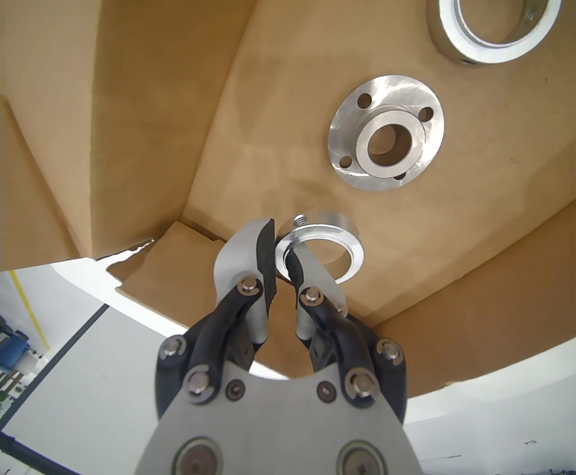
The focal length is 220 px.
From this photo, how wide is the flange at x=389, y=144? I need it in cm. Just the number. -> 5.4
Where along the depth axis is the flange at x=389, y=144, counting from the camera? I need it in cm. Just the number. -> 11.4
